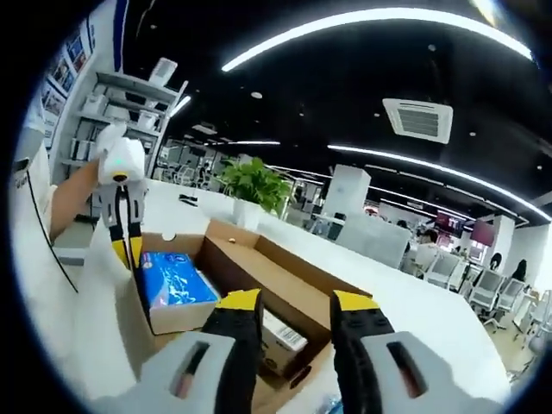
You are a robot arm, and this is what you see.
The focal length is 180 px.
Input: Find the depth of point (x=256, y=297). Report lengths in m.
Output: About 0.095 metres.
Input: need distance the box near (x=259, y=275) to point (x=256, y=297)
Report lengths in m.
Output: Best guess: 0.173 metres.
Input: Hey, which is nearer the camera, the box near (x=259, y=275) or point (x=371, y=326)?
Output: Point (x=371, y=326), by the look of it.
Input: Along the viewing direction, how far away is point (x=191, y=192) (m)?
Output: 1.300 metres or so.
Input: Give me the direct distance from point (x=191, y=192) to point (x=326, y=173). Report lengths in m.
Output: roughly 4.222 metres
Input: When you look at this photo, can you tell me which of the two, point (x=326, y=173) or point (x=237, y=180), is positioned farther away from the camera that took it?
Output: My answer is point (x=326, y=173).
Input: Checking: how far is point (x=273, y=277) from my camera right now (m)?
Output: Looks like 0.287 metres.
